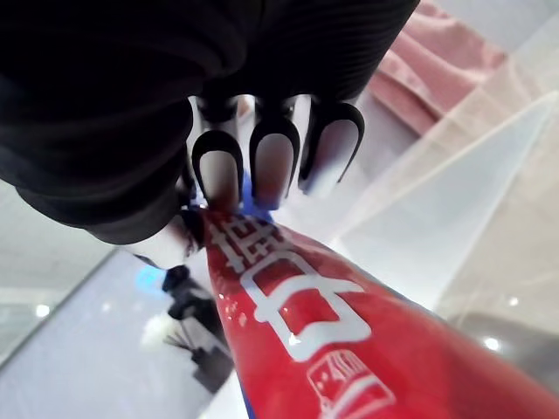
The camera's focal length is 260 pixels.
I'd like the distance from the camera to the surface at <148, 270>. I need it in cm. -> 53.4
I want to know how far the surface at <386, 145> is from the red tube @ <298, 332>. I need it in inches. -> 24.5
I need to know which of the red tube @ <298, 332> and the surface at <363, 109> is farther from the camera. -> surface at <363, 109>
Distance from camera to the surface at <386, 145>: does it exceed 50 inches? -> No.
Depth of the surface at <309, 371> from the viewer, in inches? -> 2.5
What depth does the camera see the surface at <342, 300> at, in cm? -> 7.2
